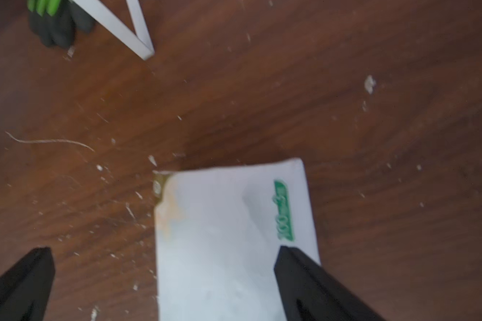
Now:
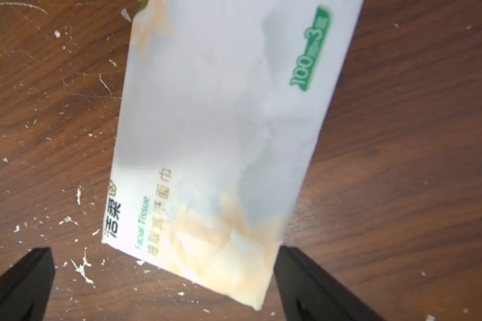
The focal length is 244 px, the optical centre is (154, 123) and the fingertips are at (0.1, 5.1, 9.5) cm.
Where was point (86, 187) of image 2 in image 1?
[101, 309]
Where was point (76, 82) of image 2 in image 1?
[107, 207]
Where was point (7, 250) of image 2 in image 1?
out of view
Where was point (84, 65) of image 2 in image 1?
[116, 194]
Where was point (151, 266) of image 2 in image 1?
out of view
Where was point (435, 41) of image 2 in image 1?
[398, 212]
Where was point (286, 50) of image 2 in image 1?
[265, 213]
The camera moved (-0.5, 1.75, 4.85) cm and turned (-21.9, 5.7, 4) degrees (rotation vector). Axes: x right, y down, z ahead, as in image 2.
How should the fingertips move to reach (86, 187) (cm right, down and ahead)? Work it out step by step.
Same point in image 1: (101, 309)
Lens distortion: small, but non-square pixels can throw off triangulation
Depth by eye ≈ 20.1 cm
Right of the camera ≈ -5.7 cm
Down from the camera ≈ 4.9 cm
Offset = (right, down, depth) - fingertips = (-5.7, 4.9, 20.1) - (0.1, 5.1, 9.5) = (-5.8, -0.2, 10.6) cm
Would the fingertips close on that exact spot? no
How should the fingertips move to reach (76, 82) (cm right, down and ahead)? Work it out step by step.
Same point in image 1: (107, 207)
Lens distortion: small, but non-square pixels can throw off triangulation
Depth by eye ≈ 18.9 cm
Right of the camera ≈ -6.1 cm
Down from the camera ≈ -3.0 cm
Offset = (right, down, depth) - fingertips = (-6.1, -3.0, 18.9) - (0.1, 5.1, 9.5) = (-6.2, -8.1, 9.4) cm
Would the fingertips close on that exact spot? no
